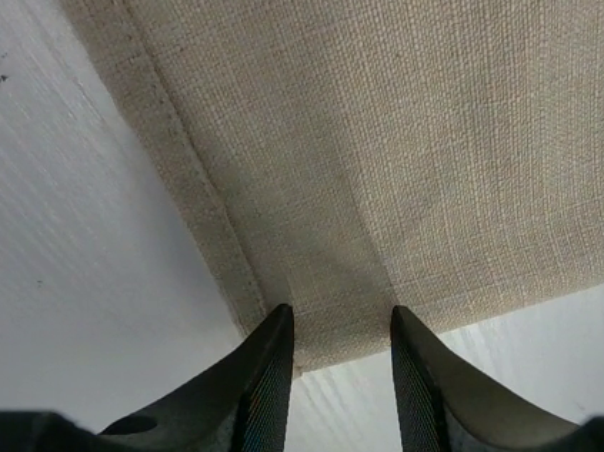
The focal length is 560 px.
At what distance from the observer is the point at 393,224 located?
0.141 meters

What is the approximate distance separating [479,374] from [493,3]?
7.4 cm

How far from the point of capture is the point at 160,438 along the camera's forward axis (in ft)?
0.222

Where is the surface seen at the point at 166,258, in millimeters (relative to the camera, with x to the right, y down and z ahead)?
(-32, 8, 137)

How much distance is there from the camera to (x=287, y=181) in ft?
0.426

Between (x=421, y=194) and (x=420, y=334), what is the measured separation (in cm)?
3.6

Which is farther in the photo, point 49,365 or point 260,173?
point 49,365

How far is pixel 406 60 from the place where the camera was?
0.384 feet

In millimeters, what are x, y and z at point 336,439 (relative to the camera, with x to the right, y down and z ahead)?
(12, 76, 194)

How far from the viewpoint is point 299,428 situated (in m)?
0.186

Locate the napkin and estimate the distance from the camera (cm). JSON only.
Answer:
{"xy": [466, 123], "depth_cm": 12.7}

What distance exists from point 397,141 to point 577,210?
5.9 cm

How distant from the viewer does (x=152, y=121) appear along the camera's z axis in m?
0.117

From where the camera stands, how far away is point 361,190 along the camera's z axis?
0.134 metres

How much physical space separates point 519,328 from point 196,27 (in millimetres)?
131

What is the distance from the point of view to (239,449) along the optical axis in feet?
0.240

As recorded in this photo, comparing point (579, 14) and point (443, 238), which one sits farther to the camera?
point (443, 238)

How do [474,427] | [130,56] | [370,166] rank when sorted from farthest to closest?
[370,166] > [130,56] > [474,427]
